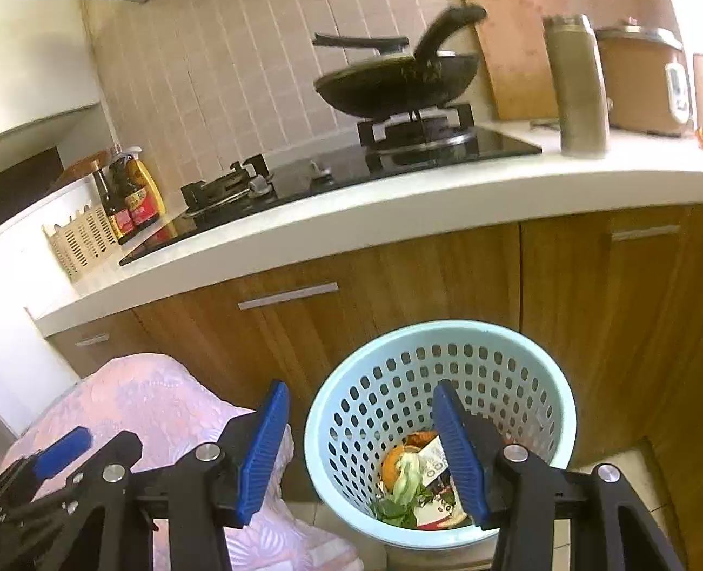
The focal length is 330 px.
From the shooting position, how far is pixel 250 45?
0.71m

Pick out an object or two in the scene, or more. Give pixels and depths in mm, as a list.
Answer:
- pale blue perforated plastic bin (526,389): 334 mm
- wooden cabinets (418,276): 397 mm
- trash (418,486): 356 mm

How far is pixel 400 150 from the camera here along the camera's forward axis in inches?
20.11

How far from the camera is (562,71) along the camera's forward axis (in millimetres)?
273

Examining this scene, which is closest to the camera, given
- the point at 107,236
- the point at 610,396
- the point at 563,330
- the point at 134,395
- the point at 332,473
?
the point at 332,473

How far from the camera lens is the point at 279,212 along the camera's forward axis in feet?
1.35

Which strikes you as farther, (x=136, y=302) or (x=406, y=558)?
(x=136, y=302)

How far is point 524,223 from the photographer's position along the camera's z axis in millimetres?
343

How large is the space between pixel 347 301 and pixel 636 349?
51.7 centimetres

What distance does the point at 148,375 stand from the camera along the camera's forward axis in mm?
375

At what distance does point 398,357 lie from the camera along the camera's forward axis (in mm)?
410

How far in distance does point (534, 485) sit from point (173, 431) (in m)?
0.33

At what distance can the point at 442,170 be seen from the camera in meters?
0.38

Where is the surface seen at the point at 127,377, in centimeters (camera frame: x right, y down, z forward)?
(-32.4, 12.5, 38.4)

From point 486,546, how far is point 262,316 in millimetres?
462

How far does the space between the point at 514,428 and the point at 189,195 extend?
783 mm

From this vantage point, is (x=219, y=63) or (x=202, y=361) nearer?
(x=202, y=361)

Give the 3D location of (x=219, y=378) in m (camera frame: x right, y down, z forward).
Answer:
(-0.236, 0.163, 0.541)
